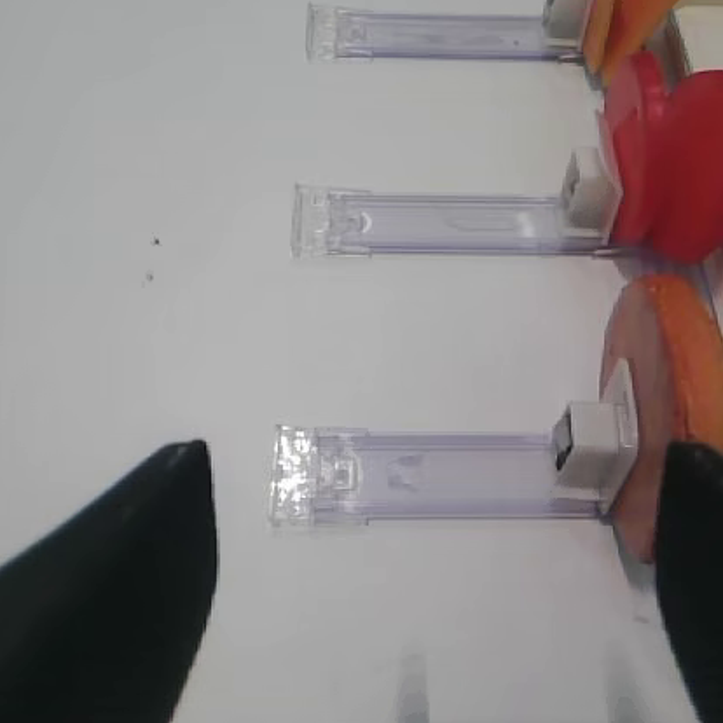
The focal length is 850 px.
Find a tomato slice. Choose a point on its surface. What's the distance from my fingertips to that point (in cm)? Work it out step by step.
Where the fingertips would meet: pixel (438, 474), depth ≈ 12.1 cm
Tomato slice: pixel (706, 140), depth ≈ 34.9 cm
Forward = object depth - fingertip depth = 34.9 - 12.1 = 22.8 cm
Right of the fingertips ≈ 11.1 cm
Down from the fingertips ≈ -8.3 cm
Total distance = √(forward² + right² + down²) = √(22.8² + 11.1² + (-8.3)²) = 26.7 cm
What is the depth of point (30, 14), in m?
0.481
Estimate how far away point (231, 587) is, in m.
0.304
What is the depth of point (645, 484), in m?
0.279
